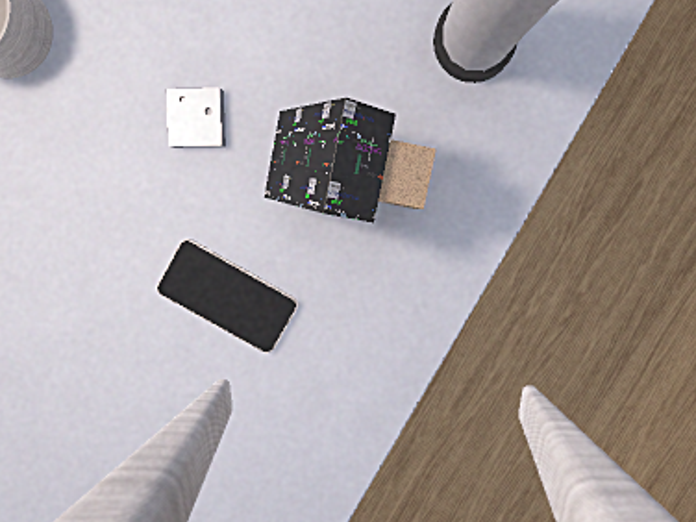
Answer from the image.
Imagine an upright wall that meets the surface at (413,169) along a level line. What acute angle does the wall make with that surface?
approximately 90 degrees

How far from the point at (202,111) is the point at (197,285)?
approximately 19.5 centimeters

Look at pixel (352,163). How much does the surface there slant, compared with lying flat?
approximately 31 degrees

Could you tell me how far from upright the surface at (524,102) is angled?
approximately 90 degrees

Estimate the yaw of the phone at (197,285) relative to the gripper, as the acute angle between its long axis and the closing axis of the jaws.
approximately 29 degrees

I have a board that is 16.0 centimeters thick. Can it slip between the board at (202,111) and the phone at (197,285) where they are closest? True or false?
false

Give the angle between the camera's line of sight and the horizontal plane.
approximately 83 degrees

